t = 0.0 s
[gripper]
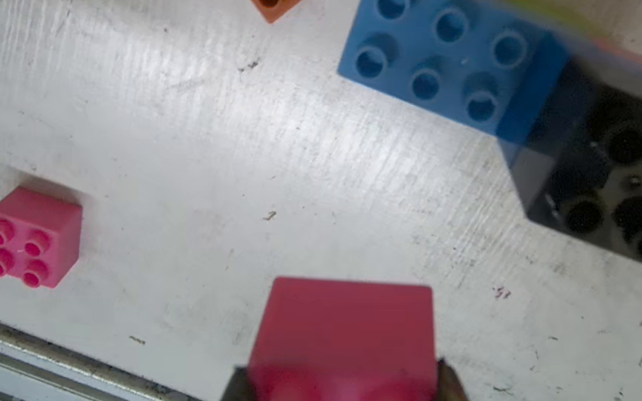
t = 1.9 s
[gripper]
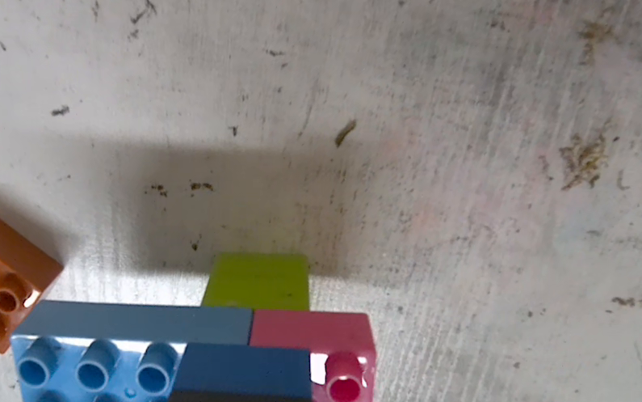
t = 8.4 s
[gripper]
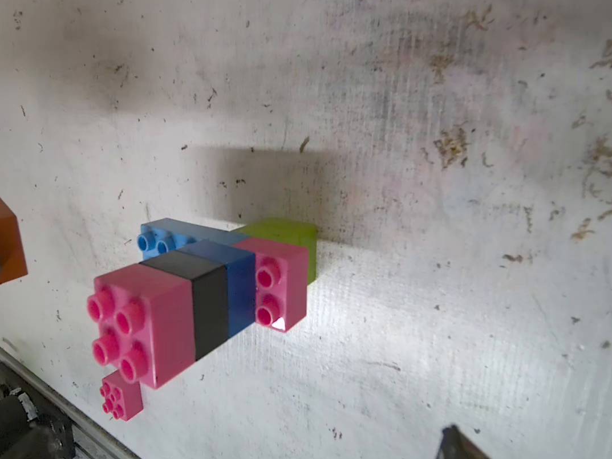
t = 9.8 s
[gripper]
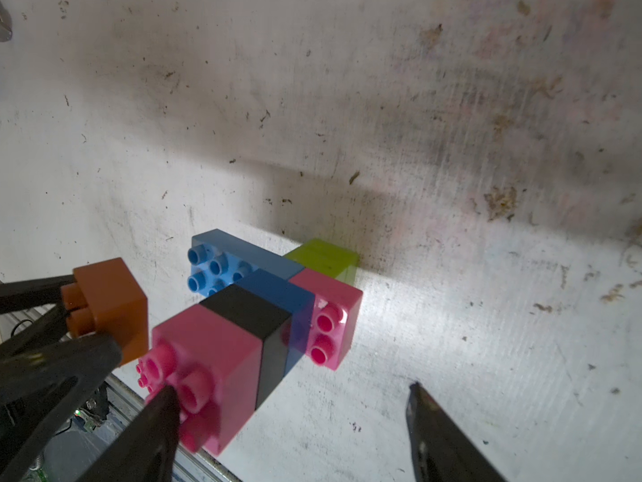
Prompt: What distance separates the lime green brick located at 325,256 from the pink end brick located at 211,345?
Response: 9.0 cm

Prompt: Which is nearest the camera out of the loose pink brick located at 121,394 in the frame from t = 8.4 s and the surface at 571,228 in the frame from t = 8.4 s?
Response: the surface at 571,228 in the frame from t = 8.4 s

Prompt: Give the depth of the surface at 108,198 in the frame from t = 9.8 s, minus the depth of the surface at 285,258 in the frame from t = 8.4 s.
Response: 11.2 cm

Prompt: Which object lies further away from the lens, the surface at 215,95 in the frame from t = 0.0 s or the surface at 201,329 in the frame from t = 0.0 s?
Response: the surface at 201,329 in the frame from t = 0.0 s

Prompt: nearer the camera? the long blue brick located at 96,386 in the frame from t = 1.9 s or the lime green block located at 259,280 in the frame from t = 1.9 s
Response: the long blue brick

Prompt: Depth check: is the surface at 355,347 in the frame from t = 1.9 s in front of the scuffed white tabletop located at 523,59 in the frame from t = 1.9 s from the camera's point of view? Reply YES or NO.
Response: YES

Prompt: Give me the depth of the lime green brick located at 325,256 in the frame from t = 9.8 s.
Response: 17.4 cm

